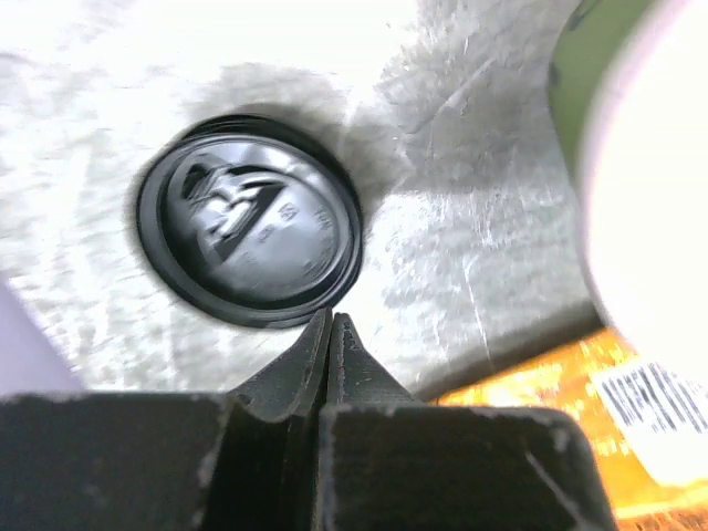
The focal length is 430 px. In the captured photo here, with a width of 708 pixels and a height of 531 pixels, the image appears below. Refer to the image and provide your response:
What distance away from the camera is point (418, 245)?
0.657 ft

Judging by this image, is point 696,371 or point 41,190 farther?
point 41,190

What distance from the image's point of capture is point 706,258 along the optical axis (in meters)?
0.066

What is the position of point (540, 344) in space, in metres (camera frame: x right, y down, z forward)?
(0.095, 0.038, 0.217)

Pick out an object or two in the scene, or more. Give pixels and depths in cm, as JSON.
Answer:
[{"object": "loose black plastic lid", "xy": [250, 232], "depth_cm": 17.9}]

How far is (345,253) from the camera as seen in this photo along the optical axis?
0.182 metres

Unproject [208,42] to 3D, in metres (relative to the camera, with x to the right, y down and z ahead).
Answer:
(-0.057, -0.089, 0.169)

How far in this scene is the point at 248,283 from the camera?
191mm

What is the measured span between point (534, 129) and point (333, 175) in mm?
79

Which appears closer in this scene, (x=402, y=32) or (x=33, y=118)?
(x=402, y=32)

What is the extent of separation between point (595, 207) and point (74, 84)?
0.215m

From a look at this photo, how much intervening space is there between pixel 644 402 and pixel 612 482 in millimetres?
50

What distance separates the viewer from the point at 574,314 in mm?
204

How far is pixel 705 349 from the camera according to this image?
0.077 metres

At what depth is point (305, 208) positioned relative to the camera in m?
0.174

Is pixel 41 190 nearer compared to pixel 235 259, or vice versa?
pixel 235 259

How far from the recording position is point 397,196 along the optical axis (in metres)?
0.189

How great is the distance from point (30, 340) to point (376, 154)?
28.4 cm
